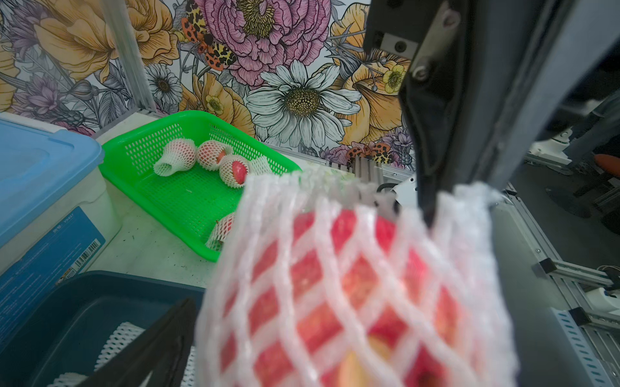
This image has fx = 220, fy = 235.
[request] Checking: how far is the blue rectangular label from my camera right now? Report lengths in millimeters. Number only.
[reply] 307
[request] Relative to the hand, does the blue rectangular label fall on the left or right?
[reply] left
